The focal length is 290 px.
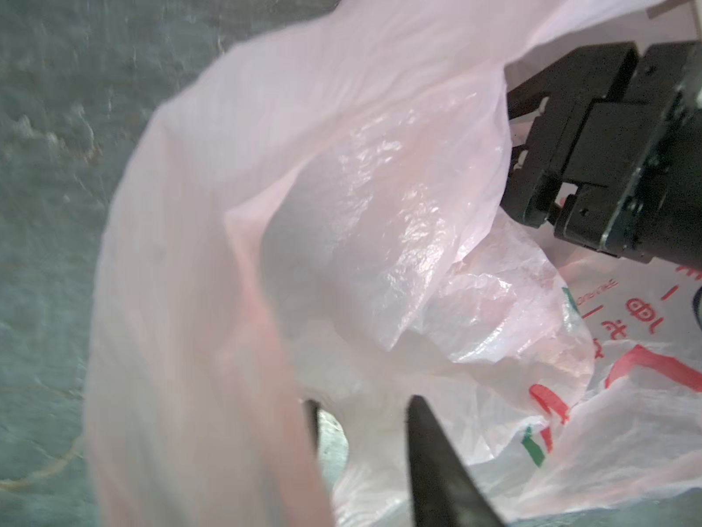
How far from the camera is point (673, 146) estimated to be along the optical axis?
0.327ft

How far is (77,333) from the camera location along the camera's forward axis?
0.172 metres

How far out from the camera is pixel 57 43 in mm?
165

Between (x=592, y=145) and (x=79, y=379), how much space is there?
0.880 feet

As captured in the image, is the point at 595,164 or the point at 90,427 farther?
the point at 90,427

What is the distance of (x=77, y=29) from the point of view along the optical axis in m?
0.167

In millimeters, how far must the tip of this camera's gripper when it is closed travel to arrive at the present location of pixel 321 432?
118

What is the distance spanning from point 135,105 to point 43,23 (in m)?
0.057

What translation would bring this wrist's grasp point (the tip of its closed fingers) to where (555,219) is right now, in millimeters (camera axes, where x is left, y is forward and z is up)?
(-86, 28, 65)

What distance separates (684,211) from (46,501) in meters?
0.321

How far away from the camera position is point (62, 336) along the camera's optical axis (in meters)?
0.170

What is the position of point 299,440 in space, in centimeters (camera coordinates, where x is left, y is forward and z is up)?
(1.3, 7.6, -4.1)

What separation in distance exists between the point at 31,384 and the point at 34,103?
0.141 metres

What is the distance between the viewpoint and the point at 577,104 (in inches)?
4.20

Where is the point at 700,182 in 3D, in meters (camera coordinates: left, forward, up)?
(-0.120, 0.094, 0.026)

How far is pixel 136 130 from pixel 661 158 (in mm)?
252

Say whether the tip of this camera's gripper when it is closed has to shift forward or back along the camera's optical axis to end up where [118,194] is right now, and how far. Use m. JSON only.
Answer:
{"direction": "forward", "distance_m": 0.078}

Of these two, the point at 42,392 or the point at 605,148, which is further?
the point at 42,392

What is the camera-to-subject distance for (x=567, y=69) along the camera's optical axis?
0.111 m

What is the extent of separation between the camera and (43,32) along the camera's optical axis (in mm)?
164

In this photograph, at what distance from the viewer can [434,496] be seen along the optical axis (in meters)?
0.065

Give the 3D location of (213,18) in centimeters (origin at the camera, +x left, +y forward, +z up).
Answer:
(8.6, 18.2, 14.3)

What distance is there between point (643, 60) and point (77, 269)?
0.891 ft

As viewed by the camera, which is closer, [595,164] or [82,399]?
[595,164]

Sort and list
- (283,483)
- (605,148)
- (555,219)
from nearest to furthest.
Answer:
(283,483) → (605,148) → (555,219)

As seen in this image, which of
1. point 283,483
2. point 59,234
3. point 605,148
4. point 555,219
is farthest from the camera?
point 59,234

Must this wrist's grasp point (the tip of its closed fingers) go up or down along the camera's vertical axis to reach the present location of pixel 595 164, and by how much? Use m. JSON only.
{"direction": "up", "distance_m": 0.081}
